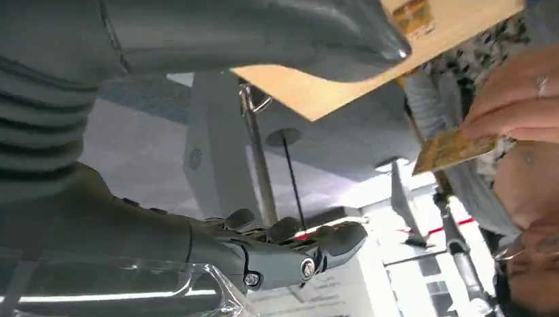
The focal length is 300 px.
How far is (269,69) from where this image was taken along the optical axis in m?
0.461

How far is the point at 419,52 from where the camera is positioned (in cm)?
51.4

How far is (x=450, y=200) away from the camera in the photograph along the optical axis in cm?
175.4

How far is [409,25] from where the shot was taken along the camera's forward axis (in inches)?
17.07

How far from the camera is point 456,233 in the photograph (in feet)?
5.281

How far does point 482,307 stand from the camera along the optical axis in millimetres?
1425

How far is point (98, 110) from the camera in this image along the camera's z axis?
1584 millimetres
